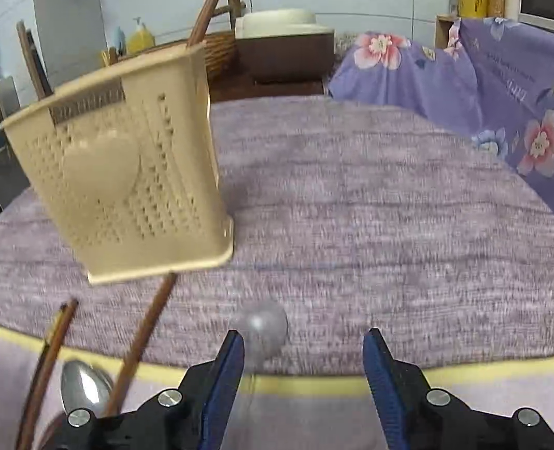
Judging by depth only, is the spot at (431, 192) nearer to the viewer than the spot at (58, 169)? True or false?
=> false
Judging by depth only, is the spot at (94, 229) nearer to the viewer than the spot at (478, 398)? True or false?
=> false
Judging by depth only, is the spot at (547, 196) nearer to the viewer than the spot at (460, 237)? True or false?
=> false
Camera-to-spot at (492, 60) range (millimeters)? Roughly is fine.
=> Approximately 656 millimeters.
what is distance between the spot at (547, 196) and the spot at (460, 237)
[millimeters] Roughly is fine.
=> 453 millimeters
